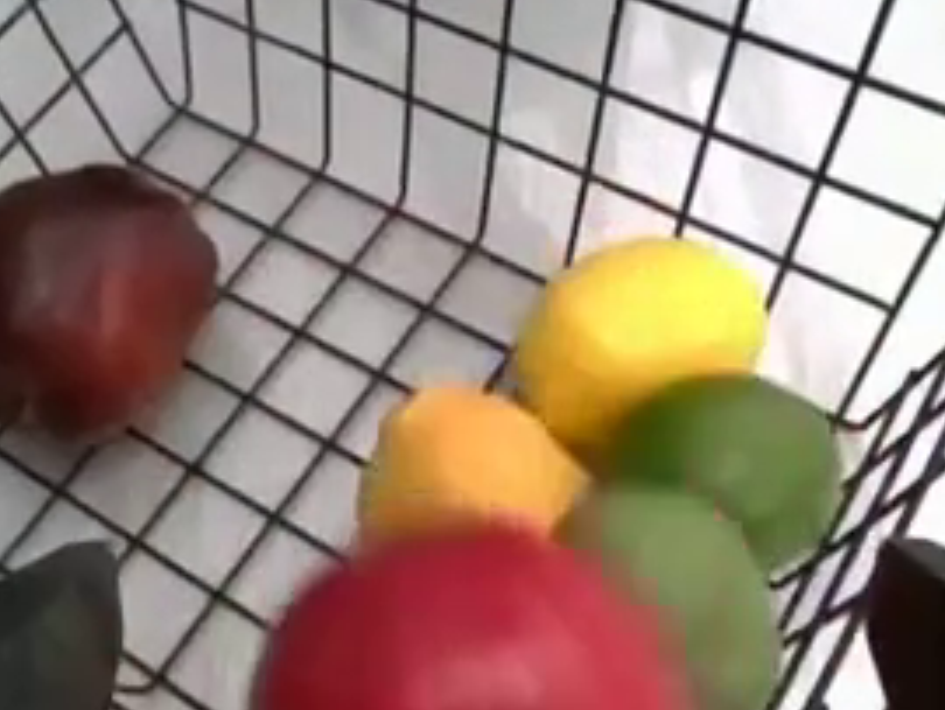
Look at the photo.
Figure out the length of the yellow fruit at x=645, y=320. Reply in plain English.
In the real world, the longest dimension of the yellow fruit at x=645, y=320 is about 6.0 centimetres.
